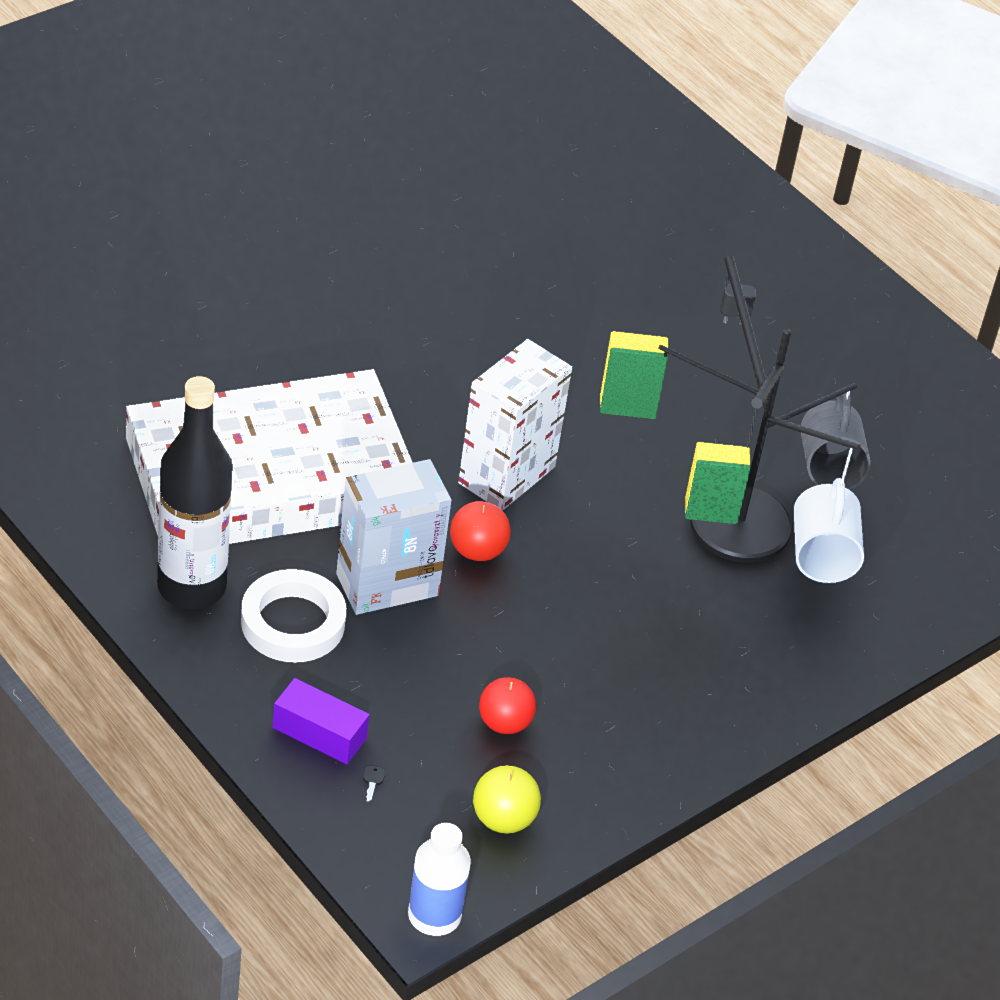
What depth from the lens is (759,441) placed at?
3.14 m

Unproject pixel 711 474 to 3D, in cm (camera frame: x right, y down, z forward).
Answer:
(22.6, -2.7, 300.8)

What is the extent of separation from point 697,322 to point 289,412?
22.14 inches

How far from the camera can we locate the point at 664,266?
11.636ft

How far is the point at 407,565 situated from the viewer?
306.2 centimetres

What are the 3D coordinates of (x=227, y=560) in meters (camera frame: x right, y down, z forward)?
(-0.296, 0.066, 3.062)

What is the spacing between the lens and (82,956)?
277.1 cm

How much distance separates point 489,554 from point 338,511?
0.18 metres

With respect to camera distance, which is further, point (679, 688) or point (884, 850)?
point (679, 688)

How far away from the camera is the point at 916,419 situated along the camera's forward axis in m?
3.40

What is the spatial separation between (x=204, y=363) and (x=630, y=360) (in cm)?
56.4

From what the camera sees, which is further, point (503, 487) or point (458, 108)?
point (458, 108)

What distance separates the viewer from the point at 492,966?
3688 millimetres

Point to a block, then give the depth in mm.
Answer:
(320, 721), 2930 mm

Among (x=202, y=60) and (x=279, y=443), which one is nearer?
(x=279, y=443)

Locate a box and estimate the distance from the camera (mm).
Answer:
(514, 424), 3121 mm

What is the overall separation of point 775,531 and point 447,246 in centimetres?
60.2

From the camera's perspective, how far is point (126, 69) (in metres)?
3.71

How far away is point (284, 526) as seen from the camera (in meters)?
3.15
